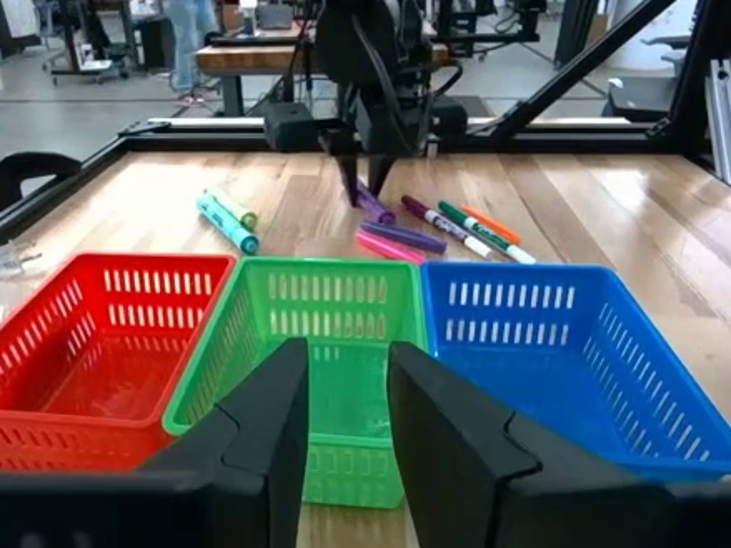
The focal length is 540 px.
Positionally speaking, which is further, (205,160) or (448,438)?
(205,160)

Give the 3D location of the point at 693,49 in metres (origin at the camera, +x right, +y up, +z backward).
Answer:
(0.387, 0.267, -0.678)

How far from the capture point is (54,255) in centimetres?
46.8

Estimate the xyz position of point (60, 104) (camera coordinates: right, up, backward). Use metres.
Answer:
(-2.086, 1.167, -3.478)

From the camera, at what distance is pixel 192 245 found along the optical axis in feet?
1.60

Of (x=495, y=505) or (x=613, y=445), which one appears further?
(x=613, y=445)

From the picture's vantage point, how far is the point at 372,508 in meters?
0.25

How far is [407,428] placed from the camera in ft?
0.31

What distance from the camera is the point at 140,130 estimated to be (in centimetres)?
75.1

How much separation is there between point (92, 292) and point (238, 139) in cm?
43.1

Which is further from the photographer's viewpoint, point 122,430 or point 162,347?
point 162,347

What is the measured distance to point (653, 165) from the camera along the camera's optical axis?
688 mm

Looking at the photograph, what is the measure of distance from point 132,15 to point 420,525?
4286 millimetres

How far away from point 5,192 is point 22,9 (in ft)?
13.79

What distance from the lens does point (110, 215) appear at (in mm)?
544

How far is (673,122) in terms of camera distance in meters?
0.71

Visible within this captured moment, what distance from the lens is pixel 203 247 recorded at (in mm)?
486

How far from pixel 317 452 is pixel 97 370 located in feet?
0.60

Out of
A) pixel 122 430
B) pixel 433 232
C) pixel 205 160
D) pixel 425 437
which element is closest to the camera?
pixel 425 437

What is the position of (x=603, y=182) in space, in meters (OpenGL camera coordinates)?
(0.266, 0.103, -0.637)

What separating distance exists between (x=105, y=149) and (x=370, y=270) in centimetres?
52.5

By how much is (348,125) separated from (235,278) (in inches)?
9.31

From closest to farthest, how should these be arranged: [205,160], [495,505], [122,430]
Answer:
1. [495,505]
2. [122,430]
3. [205,160]
